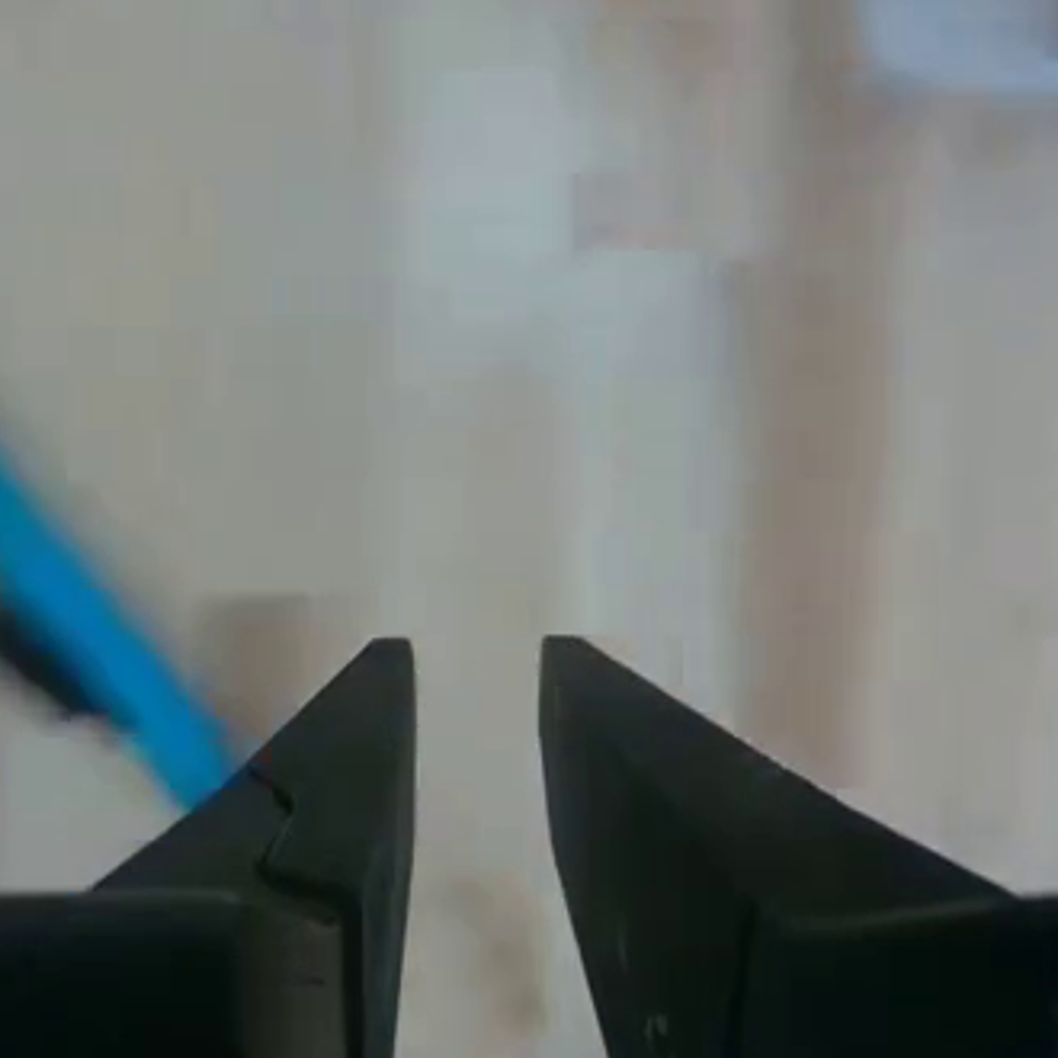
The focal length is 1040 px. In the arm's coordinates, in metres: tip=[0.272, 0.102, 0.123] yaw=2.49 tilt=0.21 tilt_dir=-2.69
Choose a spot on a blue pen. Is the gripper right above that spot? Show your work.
Blue pen: at (30, 556)
Spot straight below the gripper: (367, 478)
Error right in the picture ≈ -0.076 m
Error up in the picture ≈ -0.017 m
Picture right, in the arm's axes = (cos(yaw), sin(yaw)) = (cos(2.49), sin(2.49)) = (-0.795, 0.606)
Picture up, in the arm's axes = (-sin(yaw), cos(yaw)) = (-0.606, -0.795)
Move = error right × picture right + error up × picture up = -0.076 × (-0.795, 0.606) + (-0.017) × (-0.606, -0.795) = (0.071, -0.033) m
Goal = tip + move = (0.272, 0.102) + (0.071, -0.033) = (0.343, 0.069) m
Length of the move = √(0.071² + (-0.033)²) = 0.078 m
Lined up (within 0.02 m)? 0.078 ≥ 0.02, so no
